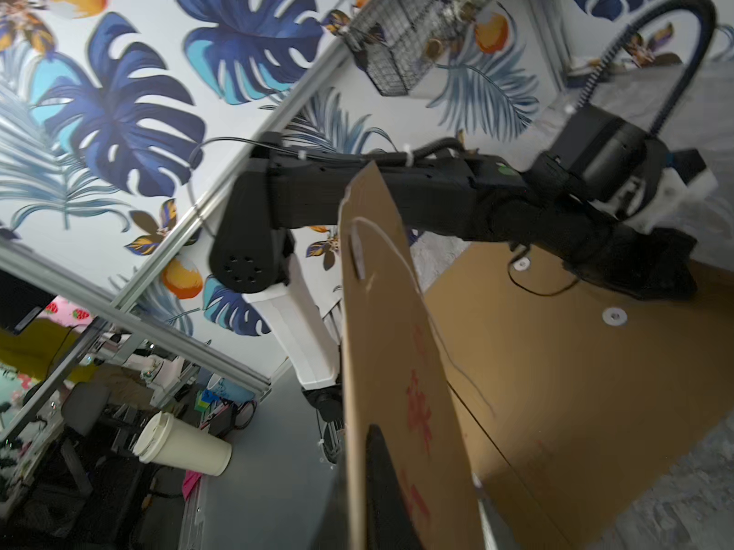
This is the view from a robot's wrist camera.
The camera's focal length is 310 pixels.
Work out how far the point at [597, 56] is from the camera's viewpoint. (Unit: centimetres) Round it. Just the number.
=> 65
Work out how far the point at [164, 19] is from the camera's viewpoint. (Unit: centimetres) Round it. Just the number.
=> 48
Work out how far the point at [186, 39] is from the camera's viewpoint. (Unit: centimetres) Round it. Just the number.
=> 50
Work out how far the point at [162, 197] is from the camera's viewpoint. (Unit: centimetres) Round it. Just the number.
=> 58
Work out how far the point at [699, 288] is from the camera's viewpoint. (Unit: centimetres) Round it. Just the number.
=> 35
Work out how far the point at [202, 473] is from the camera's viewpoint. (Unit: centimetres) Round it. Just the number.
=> 72
